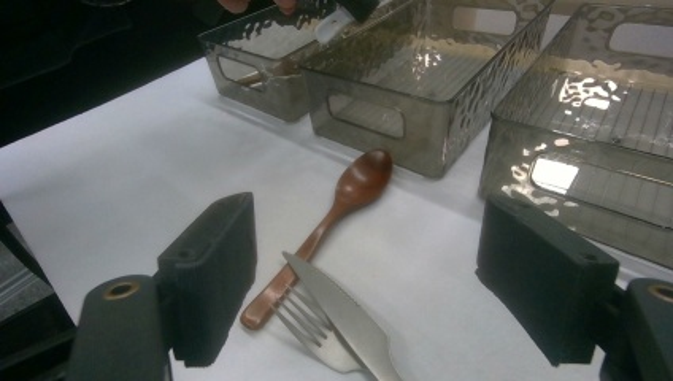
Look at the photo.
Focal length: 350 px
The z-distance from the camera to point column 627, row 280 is 21.6 cm.
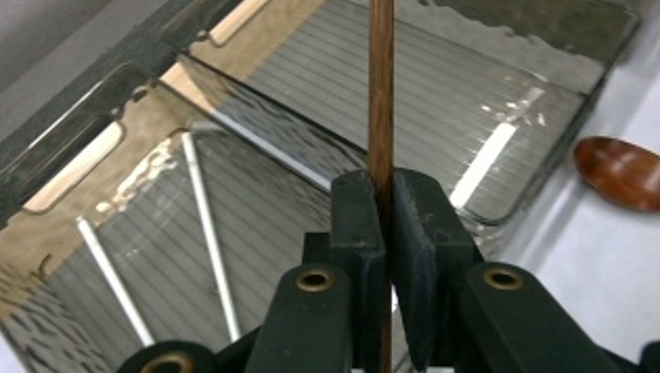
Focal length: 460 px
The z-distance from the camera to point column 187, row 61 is 31.0 cm.
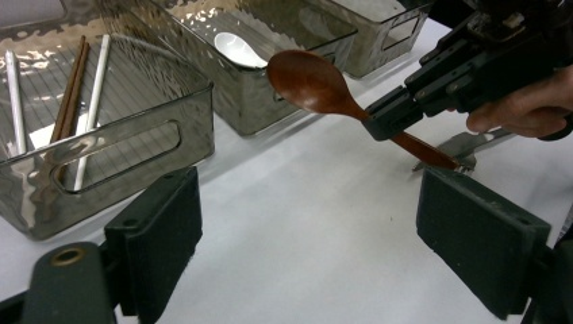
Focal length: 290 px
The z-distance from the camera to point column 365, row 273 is 22.1 cm.
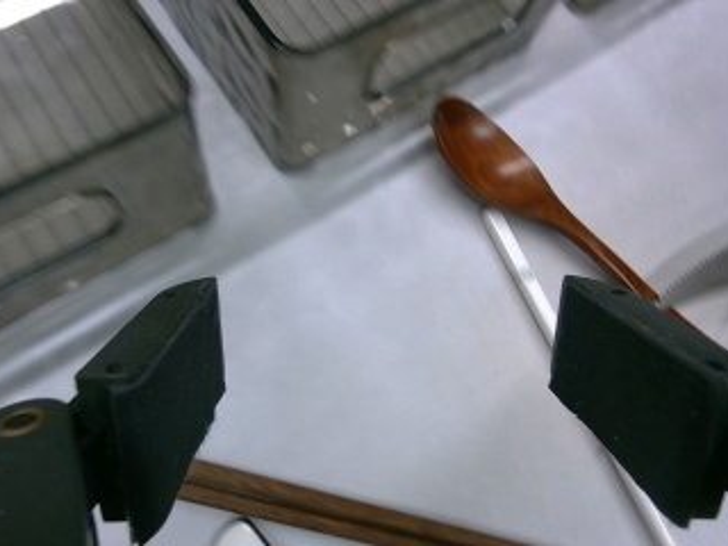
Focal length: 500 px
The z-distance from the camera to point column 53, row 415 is 6.3 cm.
